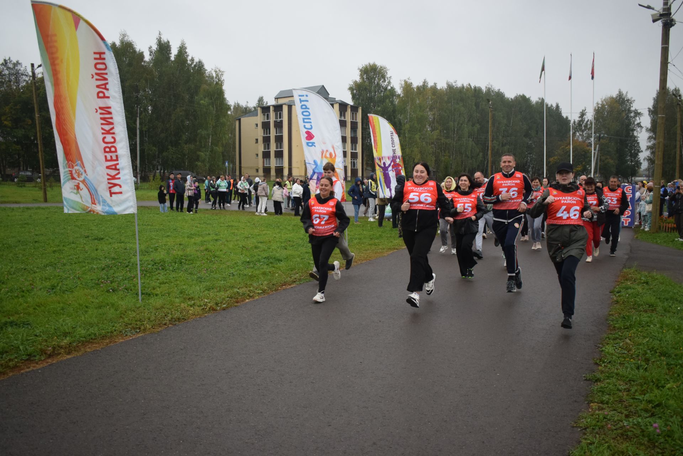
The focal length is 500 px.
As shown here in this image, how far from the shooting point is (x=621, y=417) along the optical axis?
12.5ft

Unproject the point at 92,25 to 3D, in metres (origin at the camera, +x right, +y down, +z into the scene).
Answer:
(-3.32, -2.69, 6.71)

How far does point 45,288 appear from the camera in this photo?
8.20 metres

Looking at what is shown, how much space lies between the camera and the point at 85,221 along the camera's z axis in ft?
63.0

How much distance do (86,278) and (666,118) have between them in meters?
83.2

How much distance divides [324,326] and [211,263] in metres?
5.00

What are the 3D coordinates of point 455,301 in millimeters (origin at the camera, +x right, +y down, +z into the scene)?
(1755, 1130, 7730)

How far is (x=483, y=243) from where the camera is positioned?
50.6ft

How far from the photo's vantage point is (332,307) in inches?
290

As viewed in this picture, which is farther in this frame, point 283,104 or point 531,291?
point 283,104

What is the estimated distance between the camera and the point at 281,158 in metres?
74.8

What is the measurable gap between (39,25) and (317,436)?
6.31 m

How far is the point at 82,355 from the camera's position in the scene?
529 cm

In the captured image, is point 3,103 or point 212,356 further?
point 3,103

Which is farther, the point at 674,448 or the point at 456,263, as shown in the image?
the point at 456,263

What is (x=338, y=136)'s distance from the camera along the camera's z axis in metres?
12.9

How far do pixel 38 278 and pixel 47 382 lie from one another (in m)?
5.13

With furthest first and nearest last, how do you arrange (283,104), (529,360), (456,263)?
(283,104), (456,263), (529,360)

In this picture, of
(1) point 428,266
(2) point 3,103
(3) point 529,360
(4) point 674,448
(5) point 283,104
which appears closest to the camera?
(4) point 674,448

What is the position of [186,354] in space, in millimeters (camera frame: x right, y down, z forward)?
(-1636, 1333, 5320)

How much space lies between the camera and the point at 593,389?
436 cm

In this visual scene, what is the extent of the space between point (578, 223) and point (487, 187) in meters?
2.43

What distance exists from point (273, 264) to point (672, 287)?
7.31 meters
